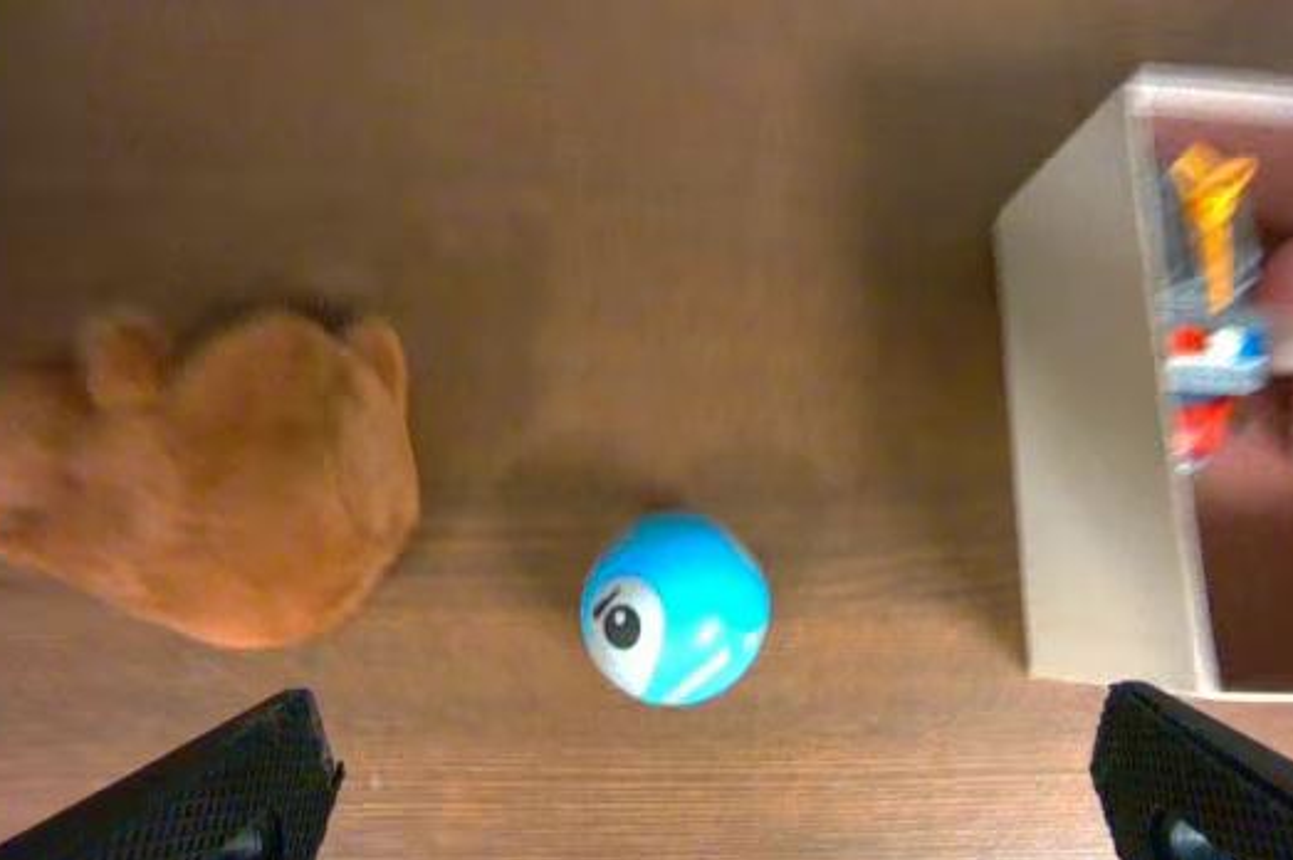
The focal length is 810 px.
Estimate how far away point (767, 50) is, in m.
0.34
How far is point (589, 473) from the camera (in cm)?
29.0
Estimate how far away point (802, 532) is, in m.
0.30
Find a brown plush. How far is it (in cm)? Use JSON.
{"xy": [189, 483], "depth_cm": 19.8}
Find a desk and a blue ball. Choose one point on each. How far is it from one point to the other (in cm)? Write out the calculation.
Desk: pixel (668, 223), depth ≈ 31.5 cm
Blue ball: pixel (678, 606), depth ≈ 22.8 cm
Difference in the image plane ≈ 13.3 cm
Depth difference = 31.5 - 22.8 = 8.7 cm
Straight-line distance = √(difference in the image plane² + depth difference²) = √(13.3² + 8.7²) = 15.9 cm
